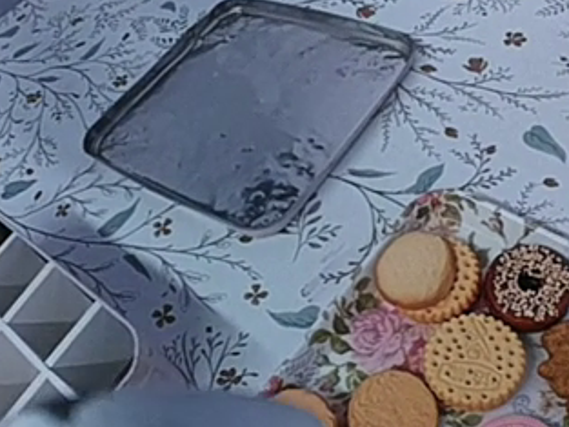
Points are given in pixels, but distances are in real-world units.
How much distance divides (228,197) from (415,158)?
115 millimetres

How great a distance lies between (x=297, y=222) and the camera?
1.166ft

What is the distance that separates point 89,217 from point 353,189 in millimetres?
177

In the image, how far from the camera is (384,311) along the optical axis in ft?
1.00

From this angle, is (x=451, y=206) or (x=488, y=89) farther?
(x=488, y=89)

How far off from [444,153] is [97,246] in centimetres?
22.4

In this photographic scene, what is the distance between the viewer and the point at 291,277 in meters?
0.33

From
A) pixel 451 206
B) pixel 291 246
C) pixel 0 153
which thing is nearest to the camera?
pixel 451 206

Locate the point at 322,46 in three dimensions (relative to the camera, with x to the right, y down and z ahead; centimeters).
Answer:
(2.7, -12.2, 44.0)

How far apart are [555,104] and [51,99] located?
39.4cm

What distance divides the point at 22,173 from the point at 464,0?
0.36m

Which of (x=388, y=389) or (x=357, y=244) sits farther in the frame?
(x=357, y=244)

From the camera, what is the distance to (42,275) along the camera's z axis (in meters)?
0.31

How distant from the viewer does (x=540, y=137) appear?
348 millimetres

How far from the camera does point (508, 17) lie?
0.42 metres

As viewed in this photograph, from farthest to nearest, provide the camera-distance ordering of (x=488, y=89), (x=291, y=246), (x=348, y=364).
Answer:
(x=488, y=89)
(x=291, y=246)
(x=348, y=364)

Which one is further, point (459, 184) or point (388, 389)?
point (459, 184)

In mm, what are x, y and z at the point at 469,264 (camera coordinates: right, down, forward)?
(91, 25, 294)

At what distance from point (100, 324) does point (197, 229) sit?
0.10m

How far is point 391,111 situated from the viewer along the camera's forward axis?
38.8 cm

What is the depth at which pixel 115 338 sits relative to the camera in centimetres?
30.3

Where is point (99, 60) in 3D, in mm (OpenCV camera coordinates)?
(-162, -134, 514)

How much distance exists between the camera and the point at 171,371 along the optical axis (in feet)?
1.00
